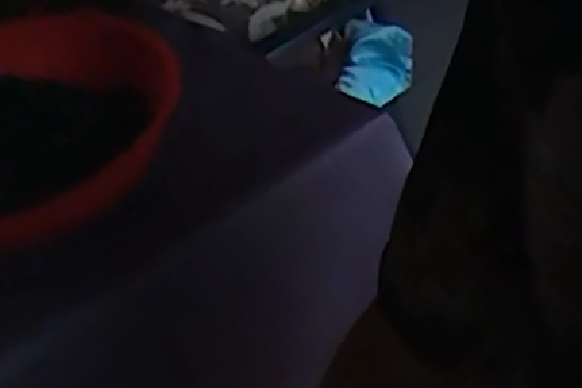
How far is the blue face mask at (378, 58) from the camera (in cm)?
103.5
